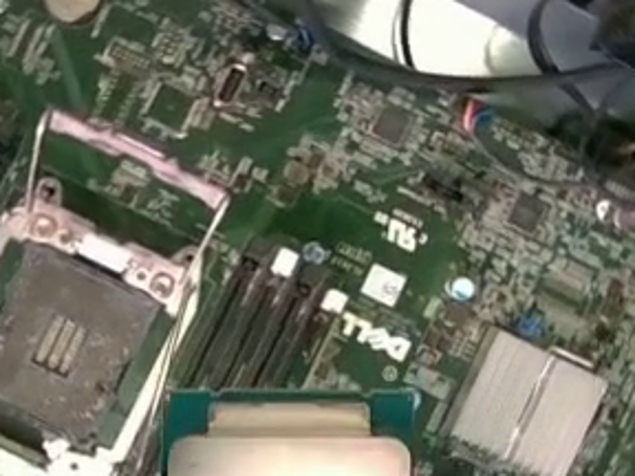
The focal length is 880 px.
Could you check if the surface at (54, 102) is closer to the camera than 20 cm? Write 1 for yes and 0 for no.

0

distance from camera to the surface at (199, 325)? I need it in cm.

31.3 cm.

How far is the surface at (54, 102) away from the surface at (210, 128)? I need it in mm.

57 mm.

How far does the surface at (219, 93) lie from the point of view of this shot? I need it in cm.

29.6 cm.

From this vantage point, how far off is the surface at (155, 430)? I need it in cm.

31.1 cm.

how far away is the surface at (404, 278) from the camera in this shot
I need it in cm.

32.2 cm.

